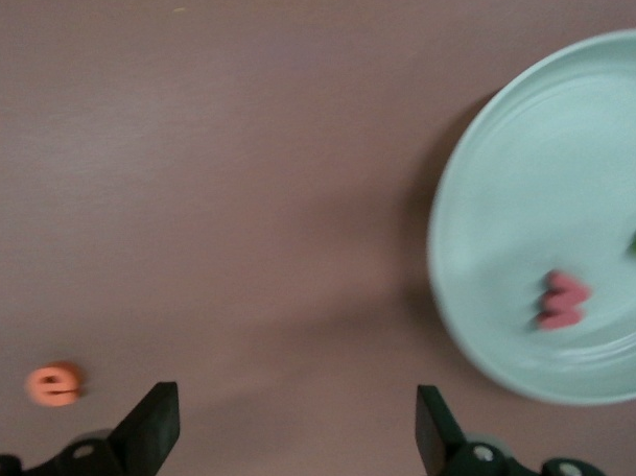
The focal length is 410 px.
With the gripper as reference, the green plate at (x=523, y=184) sits to the right.
The remaining forward travel before the fingers are even with the green plate at (x=523, y=184) is 72 mm.
Seen from the wrist camera, the green plate at (x=523, y=184) sits off the gripper axis vertically, at 87 mm up.
